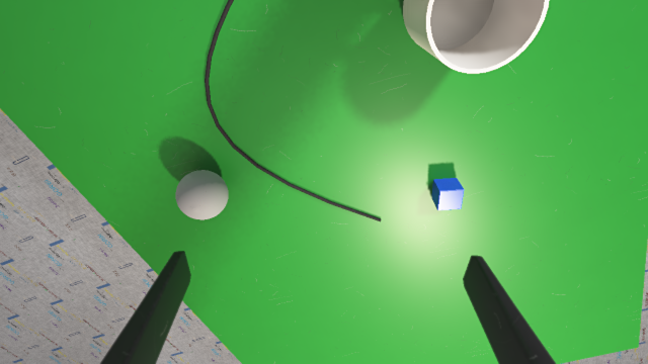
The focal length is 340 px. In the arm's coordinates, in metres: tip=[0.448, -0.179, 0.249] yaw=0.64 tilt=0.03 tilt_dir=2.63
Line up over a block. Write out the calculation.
Block: at (448, 193)
Where the gripper would land: (326, 64)
Offset right in the image: about 0.143 m
Offset up in the image: about -0.131 m
Image right, in the arm's axes = (cos(yaw), sin(yaw)) = (cos(0.64), sin(0.64)) = (0.802, 0.597)
Image up, in the arm's axes = (-sin(yaw), cos(yaw)) = (-0.597, 0.802)
Move = offset right * image right + offset up * image up = 0.143 * (0.802, 0.597) + (-0.131) * (-0.597, 0.802) = (0.193, -0.020) m
Target = tip + move = (0.448, -0.179) + (0.193, -0.020) = (0.641, -0.199) m
Length of the move = sqrt(0.193^2 + (-0.020)^2) = 0.194 m
Lined up to begin with (within 0.02 m)? 0.194 >= 0.02, so no
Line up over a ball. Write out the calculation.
Ball: at (202, 194)
Where the gripper would land: (326, 64)
Offset right in the image: about -0.129 m
Offset up in the image: about -0.126 m
Image right, in the arm's axes = (cos(yaw), sin(yaw)) = (cos(0.64), sin(0.64)) = (0.802, 0.597)
Image up, in the arm's axes = (-sin(yaw), cos(yaw)) = (-0.597, 0.802)
Move = offset right * image right + offset up * image up = -0.129 * (0.802, 0.597) + (-0.126) * (-0.597, 0.802) = (-0.028, -0.178) m
Target = tip + move = (0.448, -0.179) + (-0.028, -0.178) = (0.420, -0.357) m
Length of the move = sqrt((-0.028)^2 + (-0.178)^2) = 0.180 m
Lined up to begin with (within 0.02 m)? 0.180 >= 0.02, so no
